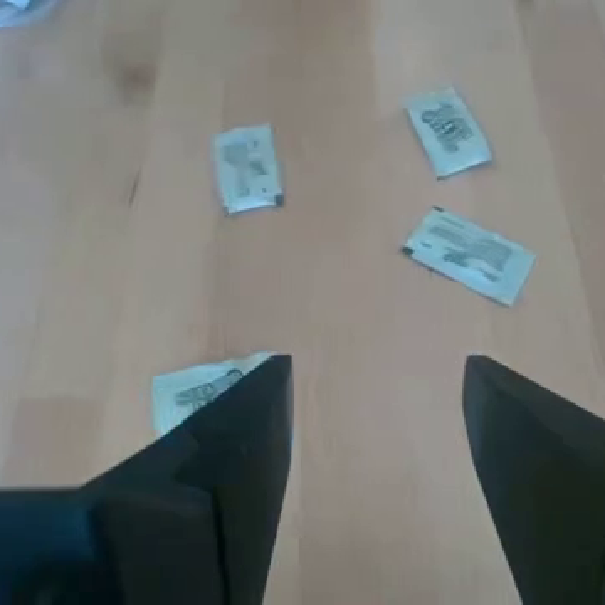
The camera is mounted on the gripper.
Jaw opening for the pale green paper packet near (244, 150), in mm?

37 millimetres.

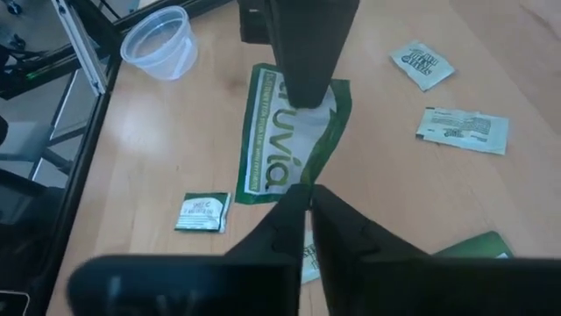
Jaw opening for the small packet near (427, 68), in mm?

35 millimetres.

